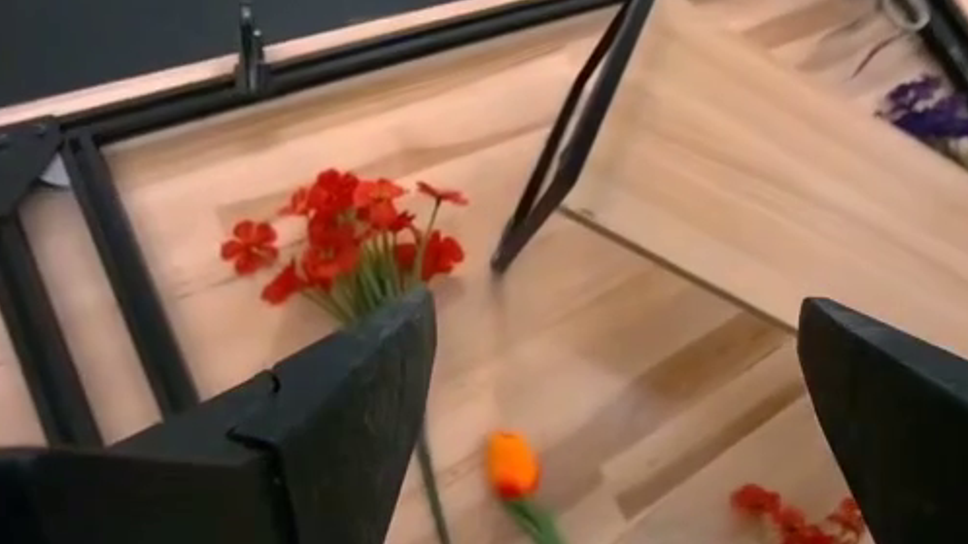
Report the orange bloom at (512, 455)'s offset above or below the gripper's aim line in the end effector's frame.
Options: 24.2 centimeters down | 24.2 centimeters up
24.2 centimeters down
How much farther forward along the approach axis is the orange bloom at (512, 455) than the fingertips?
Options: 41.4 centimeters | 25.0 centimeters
25.0 centimeters
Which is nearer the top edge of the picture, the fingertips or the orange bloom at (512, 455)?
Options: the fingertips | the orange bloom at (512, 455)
the fingertips
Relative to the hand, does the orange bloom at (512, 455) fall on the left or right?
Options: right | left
left
